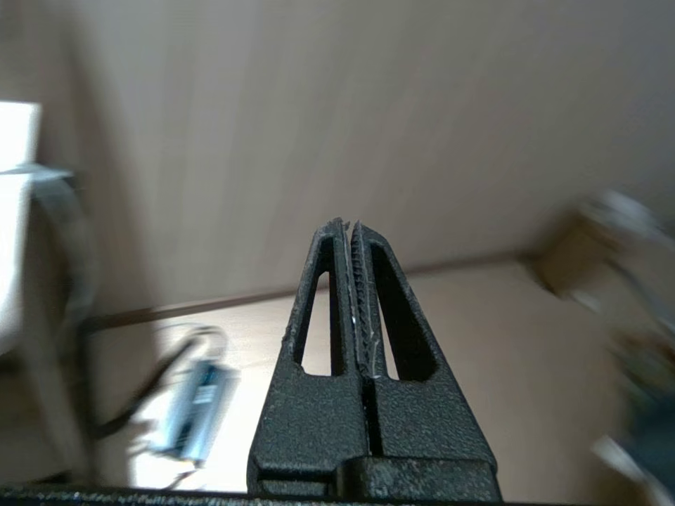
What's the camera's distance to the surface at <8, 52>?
roughly 42.9 cm
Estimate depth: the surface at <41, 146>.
roughly 37.4 cm
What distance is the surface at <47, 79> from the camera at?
roughly 42.3 cm
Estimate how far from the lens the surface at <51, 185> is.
roughly 35.4 cm
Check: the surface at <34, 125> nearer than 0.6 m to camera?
yep
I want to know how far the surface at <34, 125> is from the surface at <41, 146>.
roughly 2.3 cm
